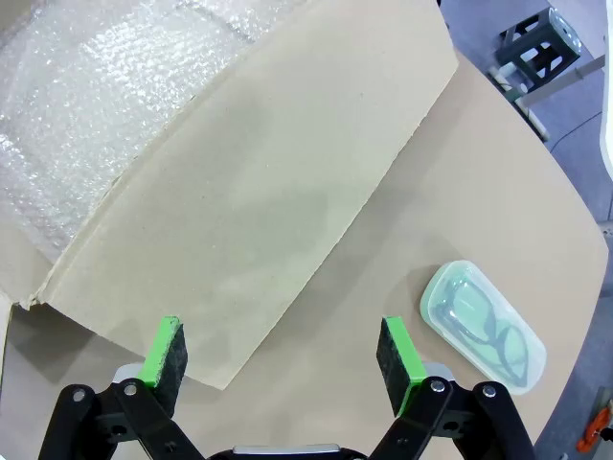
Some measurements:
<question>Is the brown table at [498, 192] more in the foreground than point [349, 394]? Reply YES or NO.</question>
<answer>NO.</answer>
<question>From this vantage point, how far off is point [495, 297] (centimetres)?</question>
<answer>About 26.3 cm.</answer>
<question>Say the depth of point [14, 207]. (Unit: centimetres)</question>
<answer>About 18.2 cm.</answer>
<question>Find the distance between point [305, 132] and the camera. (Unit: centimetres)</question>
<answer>About 18.5 cm.</answer>
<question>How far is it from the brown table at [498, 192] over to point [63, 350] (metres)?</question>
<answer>About 0.403 m.</answer>
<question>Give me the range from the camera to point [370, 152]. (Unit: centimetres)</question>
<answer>About 22.8 cm.</answer>
